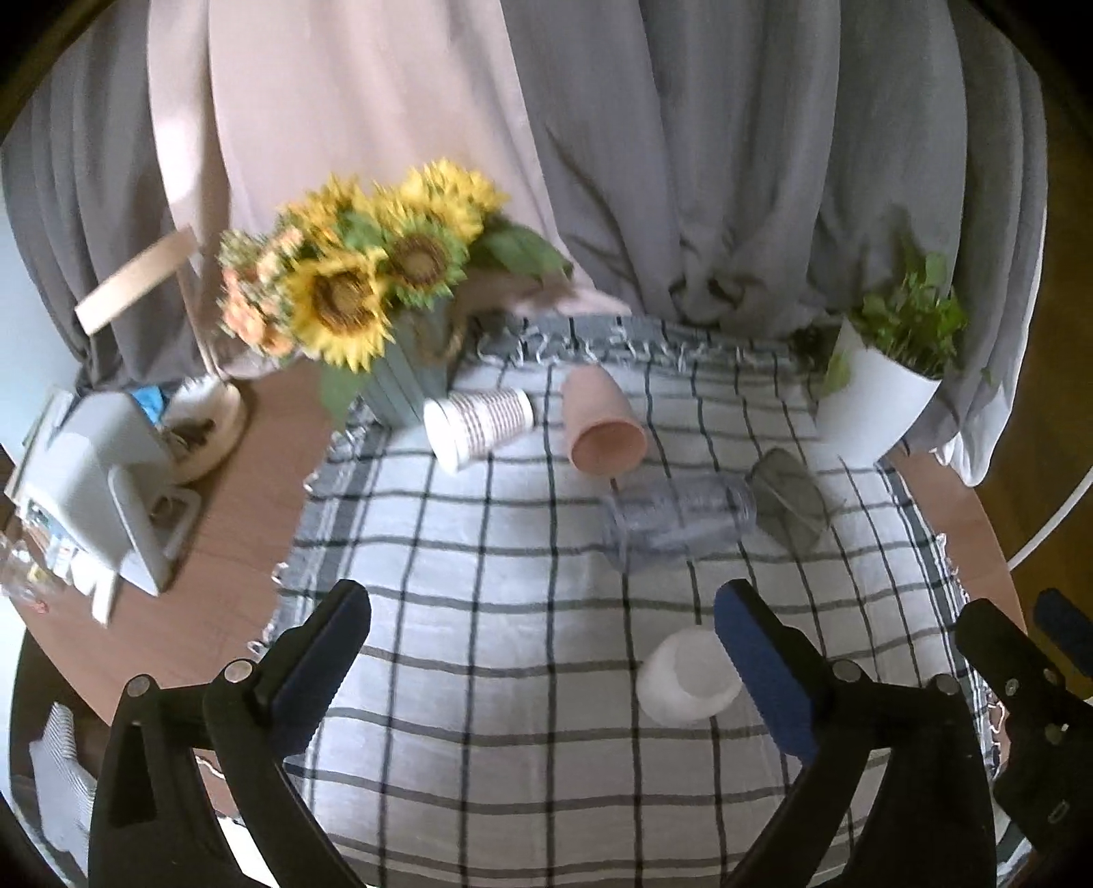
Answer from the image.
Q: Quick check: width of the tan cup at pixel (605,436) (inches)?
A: 3 in
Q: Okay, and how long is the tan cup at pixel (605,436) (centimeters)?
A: 12 cm
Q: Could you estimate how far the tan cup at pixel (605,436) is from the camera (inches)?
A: 16 in
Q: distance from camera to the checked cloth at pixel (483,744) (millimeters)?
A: 249 mm
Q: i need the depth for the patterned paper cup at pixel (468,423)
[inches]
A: 15 in
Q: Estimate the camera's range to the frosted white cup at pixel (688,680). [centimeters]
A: 22 cm
